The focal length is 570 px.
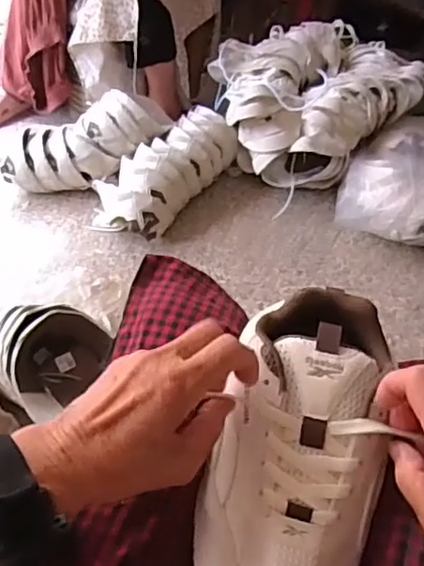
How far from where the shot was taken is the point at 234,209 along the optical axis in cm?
127.8

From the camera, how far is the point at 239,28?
5.512 ft

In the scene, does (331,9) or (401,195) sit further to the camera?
(331,9)

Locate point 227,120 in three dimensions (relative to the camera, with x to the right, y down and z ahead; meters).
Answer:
(0.034, -0.362, 1.278)

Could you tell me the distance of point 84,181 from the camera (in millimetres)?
1238

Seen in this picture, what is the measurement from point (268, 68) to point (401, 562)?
1.108m

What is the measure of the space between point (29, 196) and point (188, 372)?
1056mm

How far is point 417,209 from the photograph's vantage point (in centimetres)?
113.2

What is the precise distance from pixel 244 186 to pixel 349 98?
0.294 metres

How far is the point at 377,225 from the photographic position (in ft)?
3.830

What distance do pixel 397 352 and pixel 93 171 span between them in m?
0.709

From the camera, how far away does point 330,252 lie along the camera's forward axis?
1.214m

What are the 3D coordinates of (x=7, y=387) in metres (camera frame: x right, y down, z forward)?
(-0.286, 0.146, 0.795)

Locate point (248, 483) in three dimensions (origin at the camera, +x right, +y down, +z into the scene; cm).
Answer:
(2.3, 13.0, 37.7)

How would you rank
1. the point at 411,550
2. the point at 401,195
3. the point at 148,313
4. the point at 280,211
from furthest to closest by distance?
the point at 280,211 > the point at 401,195 > the point at 148,313 > the point at 411,550

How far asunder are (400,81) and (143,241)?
2.051ft

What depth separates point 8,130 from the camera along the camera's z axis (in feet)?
4.820

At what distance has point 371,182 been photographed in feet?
3.839

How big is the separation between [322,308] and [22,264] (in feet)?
2.737

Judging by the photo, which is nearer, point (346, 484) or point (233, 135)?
point (346, 484)

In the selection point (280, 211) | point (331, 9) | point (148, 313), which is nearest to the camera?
point (148, 313)

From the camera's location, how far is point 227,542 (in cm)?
37.3

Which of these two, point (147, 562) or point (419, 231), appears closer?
point (147, 562)
